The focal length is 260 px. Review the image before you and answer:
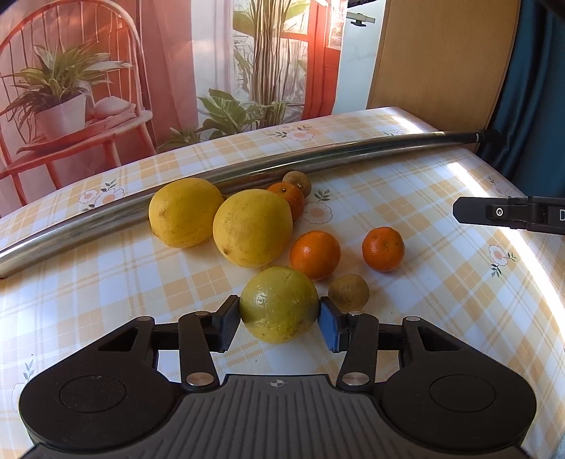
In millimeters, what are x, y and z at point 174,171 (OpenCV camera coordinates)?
(-122, -80, 293)

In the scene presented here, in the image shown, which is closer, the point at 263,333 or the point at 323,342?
the point at 263,333

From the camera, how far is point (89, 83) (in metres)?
0.39

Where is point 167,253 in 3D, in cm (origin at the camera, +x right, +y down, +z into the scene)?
(-9.3, 1.3, 20.9)

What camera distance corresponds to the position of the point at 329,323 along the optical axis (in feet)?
0.37

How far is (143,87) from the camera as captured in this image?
0.47 m

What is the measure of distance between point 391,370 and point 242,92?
2.098 ft

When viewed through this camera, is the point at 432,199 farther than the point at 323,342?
Yes

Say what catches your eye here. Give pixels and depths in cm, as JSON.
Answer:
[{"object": "table", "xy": [106, 300], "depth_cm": 17.4}, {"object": "pole", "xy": [247, 170], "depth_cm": 24.7}]

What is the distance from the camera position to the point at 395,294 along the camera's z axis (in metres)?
0.19

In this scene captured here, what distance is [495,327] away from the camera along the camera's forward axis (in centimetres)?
16.7

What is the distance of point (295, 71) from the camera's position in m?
0.57

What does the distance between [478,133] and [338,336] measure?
22.76 inches

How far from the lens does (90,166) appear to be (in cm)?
52.1

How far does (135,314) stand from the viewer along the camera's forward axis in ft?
0.56

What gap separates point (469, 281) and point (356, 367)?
8.27 inches

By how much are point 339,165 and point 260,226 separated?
0.551 feet

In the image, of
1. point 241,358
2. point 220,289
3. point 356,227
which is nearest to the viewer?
point 241,358
